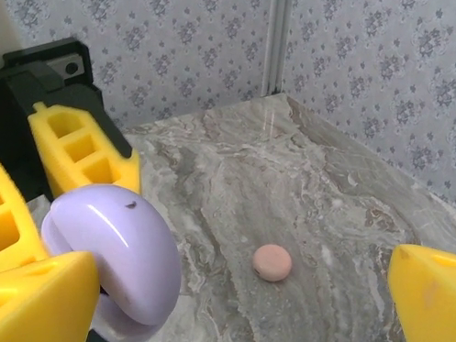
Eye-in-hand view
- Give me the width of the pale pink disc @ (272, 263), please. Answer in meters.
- 0.049 m
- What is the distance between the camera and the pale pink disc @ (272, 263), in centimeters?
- 44.5 cm
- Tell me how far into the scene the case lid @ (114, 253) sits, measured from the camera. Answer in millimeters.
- 93 mm
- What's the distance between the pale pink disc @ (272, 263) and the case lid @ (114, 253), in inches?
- 15.2 in
